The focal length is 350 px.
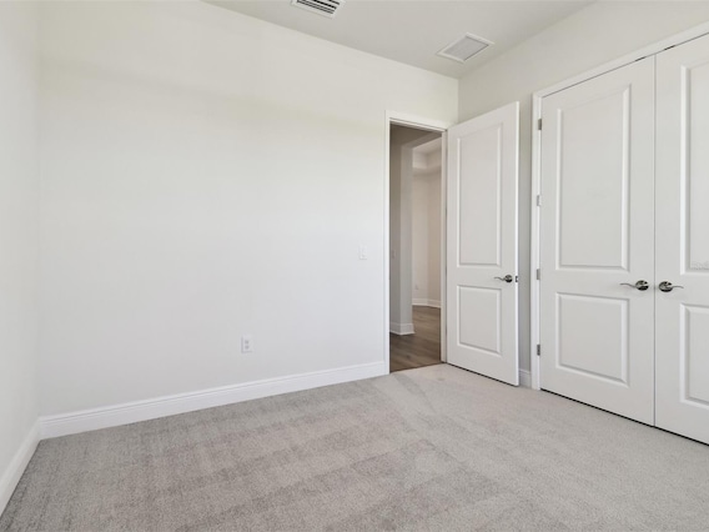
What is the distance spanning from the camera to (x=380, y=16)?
265 cm

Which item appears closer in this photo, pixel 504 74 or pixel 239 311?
pixel 239 311

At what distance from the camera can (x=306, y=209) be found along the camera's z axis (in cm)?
282

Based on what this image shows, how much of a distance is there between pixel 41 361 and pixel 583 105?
3.93 metres

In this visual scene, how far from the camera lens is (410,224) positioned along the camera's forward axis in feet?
16.9

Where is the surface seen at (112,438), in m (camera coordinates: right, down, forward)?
(-1.41, 1.01, 1.99)

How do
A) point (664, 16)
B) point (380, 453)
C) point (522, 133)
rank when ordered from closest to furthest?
point (380, 453)
point (664, 16)
point (522, 133)

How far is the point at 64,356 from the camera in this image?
202 cm

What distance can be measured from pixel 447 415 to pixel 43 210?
2.80 meters

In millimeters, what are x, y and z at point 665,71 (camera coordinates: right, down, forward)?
(1890, -1183, 2251)

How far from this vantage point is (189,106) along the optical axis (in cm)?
236

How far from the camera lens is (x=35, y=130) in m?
1.89

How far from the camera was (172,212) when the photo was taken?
2309mm

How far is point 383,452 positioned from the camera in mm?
1915

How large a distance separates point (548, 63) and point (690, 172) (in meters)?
1.36

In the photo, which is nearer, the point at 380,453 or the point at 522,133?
the point at 380,453

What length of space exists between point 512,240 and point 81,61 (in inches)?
129

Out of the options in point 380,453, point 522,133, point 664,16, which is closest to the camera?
point 380,453

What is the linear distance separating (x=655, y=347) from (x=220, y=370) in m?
2.86

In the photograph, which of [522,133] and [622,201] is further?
[522,133]

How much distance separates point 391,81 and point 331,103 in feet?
2.29

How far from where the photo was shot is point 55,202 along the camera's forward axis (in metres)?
1.99

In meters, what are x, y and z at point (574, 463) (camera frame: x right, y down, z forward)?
(1.12, 1.01, 1.87)
